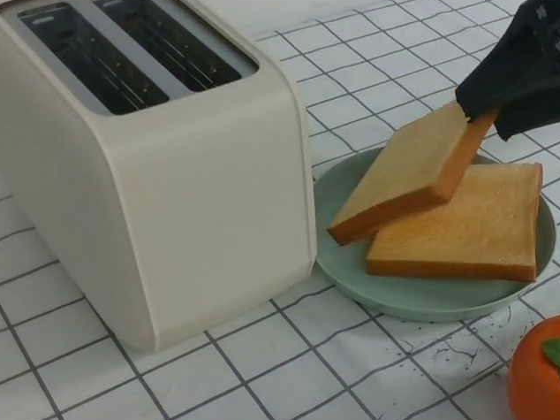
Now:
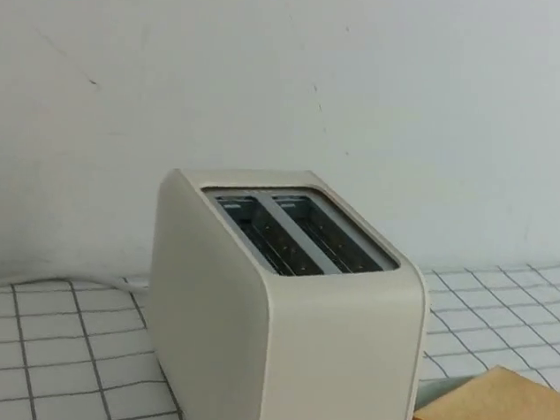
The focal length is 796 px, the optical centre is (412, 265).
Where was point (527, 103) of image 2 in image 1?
out of view
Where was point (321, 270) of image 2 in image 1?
[163, 93]
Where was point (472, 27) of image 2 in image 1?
out of view
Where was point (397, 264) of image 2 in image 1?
[255, 64]
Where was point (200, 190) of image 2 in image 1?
out of view
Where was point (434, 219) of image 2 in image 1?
out of view
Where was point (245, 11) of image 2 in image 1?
out of view
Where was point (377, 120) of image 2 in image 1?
out of view
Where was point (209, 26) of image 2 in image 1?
out of view
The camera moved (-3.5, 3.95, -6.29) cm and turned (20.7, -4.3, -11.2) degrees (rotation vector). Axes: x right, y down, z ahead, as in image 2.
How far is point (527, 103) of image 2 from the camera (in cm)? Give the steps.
In image 1: out of view, so can't triangulate
Depth ≈ 89.4 cm
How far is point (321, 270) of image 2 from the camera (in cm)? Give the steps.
In image 1: (163, 93)
Lens distortion: small
With the camera's turn undone = (163, 93) rotated by (-20.7, 4.3, 11.2) degrees = (241, 345)
Shift in x = 241 − 321 = -80 px
Pixels from centre = 241 − 412 = -171 px
Depth = (focal length × move right − pixels from centre × move ahead) / shift = (796 × (-3.5) − (-171) × (-6.29)) / (-80) = (-2786 − 1075.59) / (-80) = -3861.59 / (-80) = 48.3 cm
